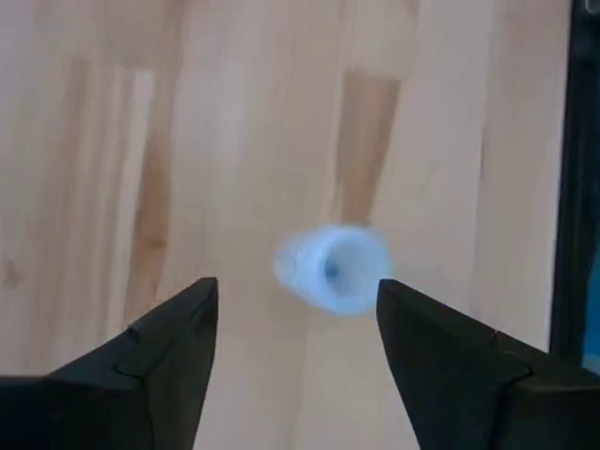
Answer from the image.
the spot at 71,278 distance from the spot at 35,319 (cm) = 2.3
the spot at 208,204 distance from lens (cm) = 19.1
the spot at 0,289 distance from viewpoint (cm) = 16.7
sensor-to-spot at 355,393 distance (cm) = 20.3
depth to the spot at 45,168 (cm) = 17.4
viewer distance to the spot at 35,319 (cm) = 16.9
